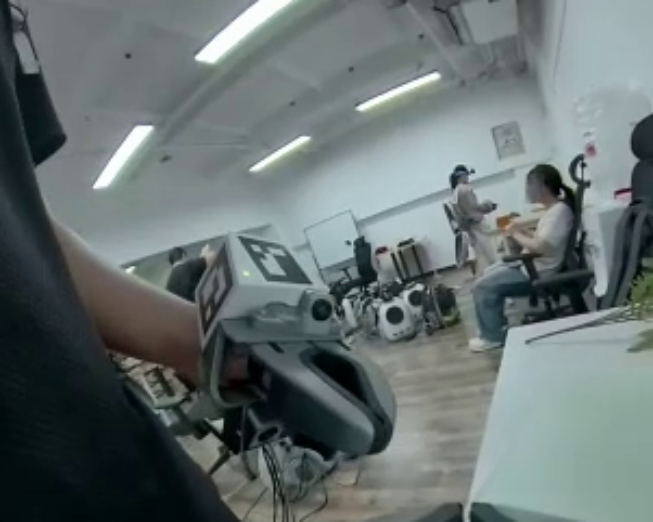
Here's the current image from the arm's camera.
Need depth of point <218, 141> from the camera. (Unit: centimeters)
About 554.8 centimeters

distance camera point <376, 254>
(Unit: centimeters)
About 601.1 centimeters

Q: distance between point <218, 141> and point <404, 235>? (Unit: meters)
About 3.375 meters

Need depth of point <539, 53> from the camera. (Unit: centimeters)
About 322.3 centimeters

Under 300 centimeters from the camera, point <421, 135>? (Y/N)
N

